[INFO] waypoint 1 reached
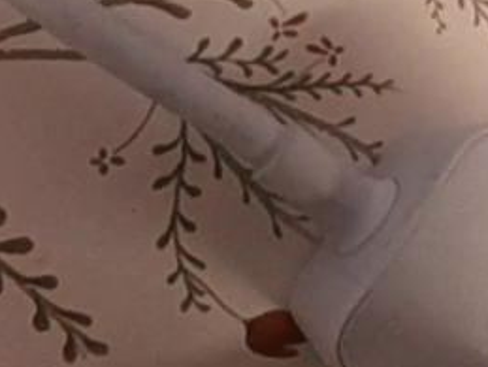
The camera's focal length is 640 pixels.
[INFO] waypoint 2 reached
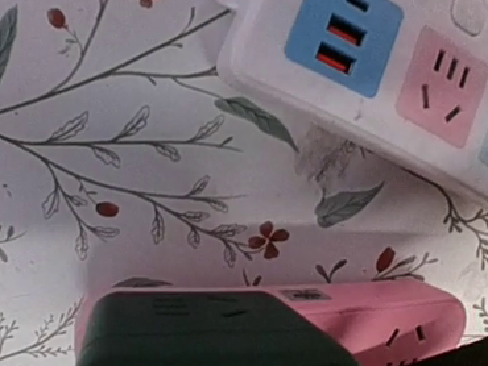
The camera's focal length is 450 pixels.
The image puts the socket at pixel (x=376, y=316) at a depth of 16 cm.
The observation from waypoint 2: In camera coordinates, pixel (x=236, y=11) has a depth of 14 cm.
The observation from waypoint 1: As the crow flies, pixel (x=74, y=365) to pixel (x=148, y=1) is 6 cm.
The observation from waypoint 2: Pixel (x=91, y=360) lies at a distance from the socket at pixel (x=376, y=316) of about 12 cm.
